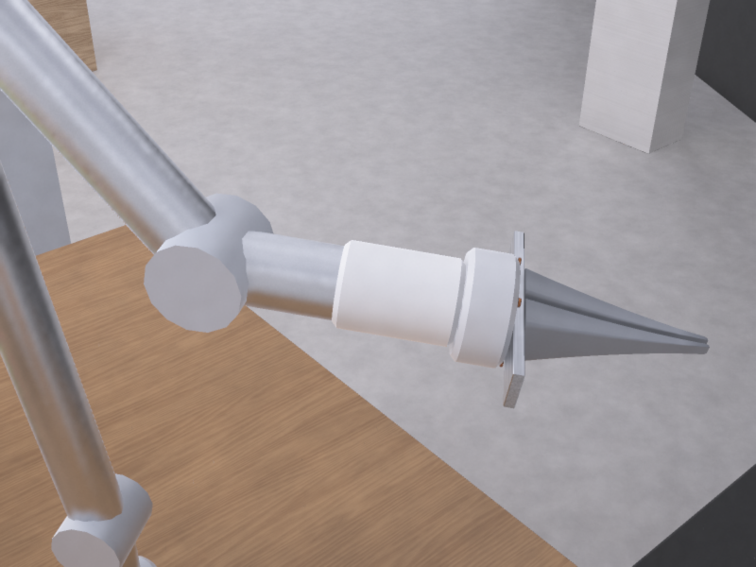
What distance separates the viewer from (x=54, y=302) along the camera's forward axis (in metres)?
1.133

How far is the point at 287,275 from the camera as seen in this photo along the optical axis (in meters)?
0.490

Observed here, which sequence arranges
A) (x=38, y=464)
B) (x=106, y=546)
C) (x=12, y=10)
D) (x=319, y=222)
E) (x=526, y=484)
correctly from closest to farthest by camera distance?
(x=12, y=10), (x=106, y=546), (x=38, y=464), (x=526, y=484), (x=319, y=222)

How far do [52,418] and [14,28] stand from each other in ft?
0.890

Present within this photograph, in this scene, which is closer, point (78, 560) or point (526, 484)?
point (78, 560)

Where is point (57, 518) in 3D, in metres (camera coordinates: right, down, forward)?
(-0.290, 0.212, 0.846)

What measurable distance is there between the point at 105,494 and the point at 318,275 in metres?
0.291

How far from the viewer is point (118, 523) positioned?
0.685 meters

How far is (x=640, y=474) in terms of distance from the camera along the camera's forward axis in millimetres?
1855

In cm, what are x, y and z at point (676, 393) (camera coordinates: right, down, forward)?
(65.7, 24.3, 206.6)

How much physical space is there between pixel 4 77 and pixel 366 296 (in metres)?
0.213

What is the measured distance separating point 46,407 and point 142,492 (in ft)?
0.418

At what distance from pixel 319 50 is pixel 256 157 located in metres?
1.041

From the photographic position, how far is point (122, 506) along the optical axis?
69.3 cm

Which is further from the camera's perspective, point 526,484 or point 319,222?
point 319,222

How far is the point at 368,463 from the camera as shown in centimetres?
90.9

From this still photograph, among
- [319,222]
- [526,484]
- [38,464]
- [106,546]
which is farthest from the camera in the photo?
[319,222]

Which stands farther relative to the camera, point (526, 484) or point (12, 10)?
point (526, 484)

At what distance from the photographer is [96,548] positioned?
26.54 inches

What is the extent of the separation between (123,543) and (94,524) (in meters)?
0.026

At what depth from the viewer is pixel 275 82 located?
11.806 feet

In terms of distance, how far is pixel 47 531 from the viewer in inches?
32.80

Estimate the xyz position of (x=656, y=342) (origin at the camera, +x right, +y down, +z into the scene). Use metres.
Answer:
(0.148, 0.031, 0.498)
